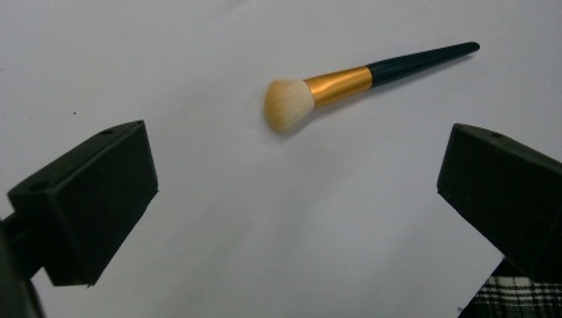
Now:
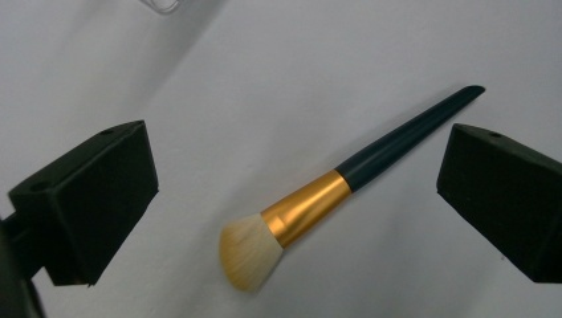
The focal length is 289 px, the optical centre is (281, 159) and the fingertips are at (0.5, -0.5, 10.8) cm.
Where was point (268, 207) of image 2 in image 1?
[308, 78]
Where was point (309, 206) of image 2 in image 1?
[339, 81]
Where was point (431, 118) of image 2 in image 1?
[433, 54]
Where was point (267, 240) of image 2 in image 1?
[305, 94]
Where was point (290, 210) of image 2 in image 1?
[325, 82]
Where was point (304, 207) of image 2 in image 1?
[335, 82]
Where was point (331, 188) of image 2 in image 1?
[358, 74]
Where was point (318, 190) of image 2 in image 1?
[348, 73]
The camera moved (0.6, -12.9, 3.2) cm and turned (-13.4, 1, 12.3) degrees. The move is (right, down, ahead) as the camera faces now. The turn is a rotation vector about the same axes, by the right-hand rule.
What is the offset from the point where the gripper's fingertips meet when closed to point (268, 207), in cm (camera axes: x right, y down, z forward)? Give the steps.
Same point in image 1: (308, 78)
Lens distortion: small
Without the rotation = (308, 78) rotated by (13.4, -1, -12.3) degrees = (278, -5)
Parallax in y = -5 − 207 = -212 px
Pixels from centre = -5 − 159 = -164 px
Depth = (focal length × move down − pixels from centre × move ahead) / parallax = (289 × (-12.9) − (-164) × 3.2) / (-212) = (-3728.1 − (-524.8)) / (-212) = -3203.3 / (-212) = 15.1 cm
Right of the camera = (x − centre x) × depth / focal length = (268 − 281) × 15.1 / 289 = -0.7 cm
Down from the camera = (y − centre y) × depth / focal length = (207 − 159) × 15.1 / 289 = 2.5 cm
From the fingertips = (right, down, depth) − fingertips = (-0.7, 2.5, 15.1) − (0.5, -0.5, 10.8) = (-1.2, 3.0, 4.3) cm
Between the fingers? no
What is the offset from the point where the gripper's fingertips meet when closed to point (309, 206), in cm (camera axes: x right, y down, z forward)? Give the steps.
Same point in image 1: (339, 81)
Lens distortion: small
Without the rotation = (339, 81) rotated by (13.4, -1, -12.3) degrees = (312, -9)
Parallax in y = -9 − 206 = -215 px
Pixels from centre = -9 − 159 = -168 px
Depth = (focal length × move down − pixels from centre × move ahead) / parallax = (289 × (-12.9) − (-168) × 3.2) / (-215) = (-3728.1 − (-537.6)) / (-215) = -3190.5 / (-215) = 14.8 cm
Right of the camera = (x − centre x) × depth / focal length = (309 − 281) × 14.8 / 289 = 1.4 cm
Down from the camera = (y − centre y) × depth / focal length = (206 − 159) × 14.8 / 289 = 2.4 cm
From the fingertips = (right, down, depth) − fingertips = (1.4, 2.4, 14.8) − (0.5, -0.5, 10.8) = (0.9, 2.9, 4.0) cm
Between the fingers? no
